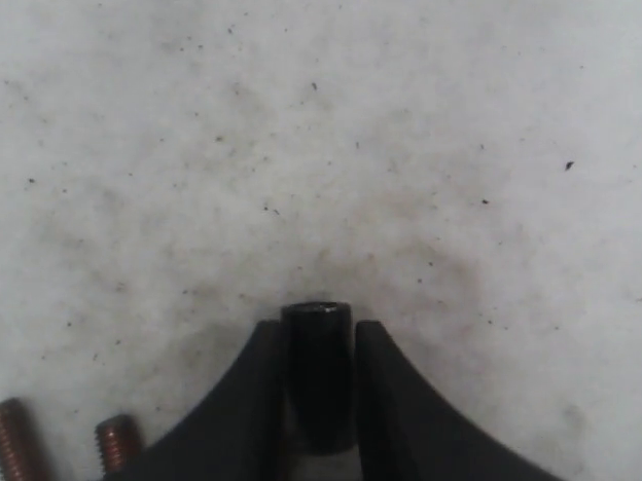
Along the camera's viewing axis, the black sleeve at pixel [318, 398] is 11.3 centimetres out.
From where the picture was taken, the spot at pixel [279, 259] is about 13.0 centimetres away.
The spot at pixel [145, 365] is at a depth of 12.8 centimetres.
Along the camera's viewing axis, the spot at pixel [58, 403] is 12.7 centimetres out.
